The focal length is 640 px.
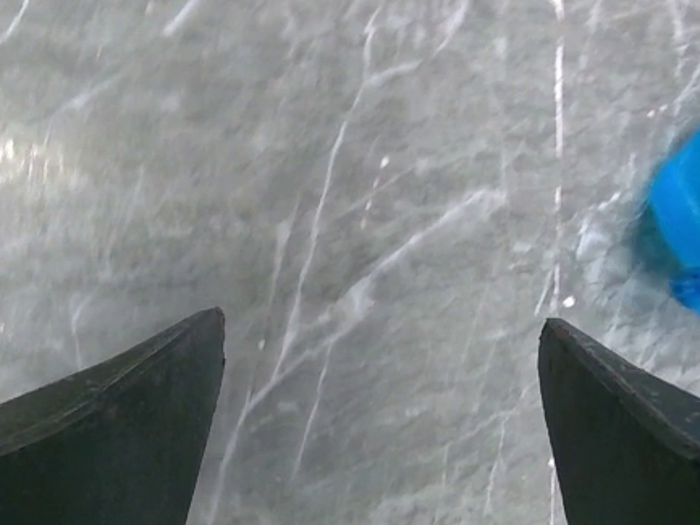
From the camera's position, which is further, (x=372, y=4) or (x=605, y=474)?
(x=372, y=4)

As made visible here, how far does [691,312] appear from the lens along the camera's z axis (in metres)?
0.37

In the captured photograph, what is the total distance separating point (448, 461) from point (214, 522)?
0.11m

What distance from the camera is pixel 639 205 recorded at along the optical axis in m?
0.35

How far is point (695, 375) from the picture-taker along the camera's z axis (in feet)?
1.21

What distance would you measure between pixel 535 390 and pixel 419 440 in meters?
0.07

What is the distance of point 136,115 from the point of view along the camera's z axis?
24.2cm

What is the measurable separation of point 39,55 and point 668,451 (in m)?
0.23

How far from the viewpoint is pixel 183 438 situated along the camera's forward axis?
0.417ft

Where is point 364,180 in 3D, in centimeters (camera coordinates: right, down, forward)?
(0.7, -3.6, 27.9)

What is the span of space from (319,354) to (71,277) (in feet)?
0.33

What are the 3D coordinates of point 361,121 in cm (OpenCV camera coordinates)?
(0.5, -6.2, 27.7)

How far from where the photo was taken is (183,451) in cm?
12.8

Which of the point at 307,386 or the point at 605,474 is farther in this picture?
the point at 307,386

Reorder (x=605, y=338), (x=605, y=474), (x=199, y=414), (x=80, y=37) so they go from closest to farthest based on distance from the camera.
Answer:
(x=605, y=474)
(x=199, y=414)
(x=80, y=37)
(x=605, y=338)

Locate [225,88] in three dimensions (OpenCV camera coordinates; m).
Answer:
(-0.049, -0.069, 0.254)

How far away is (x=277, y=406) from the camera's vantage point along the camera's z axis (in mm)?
268

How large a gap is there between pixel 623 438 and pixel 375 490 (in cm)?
21.5

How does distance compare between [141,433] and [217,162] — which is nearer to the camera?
[141,433]

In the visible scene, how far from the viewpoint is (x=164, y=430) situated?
11.7 cm

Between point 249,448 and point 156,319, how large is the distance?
0.216 ft

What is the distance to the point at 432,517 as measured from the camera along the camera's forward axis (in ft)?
0.99

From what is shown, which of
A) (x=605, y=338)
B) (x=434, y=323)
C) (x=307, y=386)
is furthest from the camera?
(x=605, y=338)
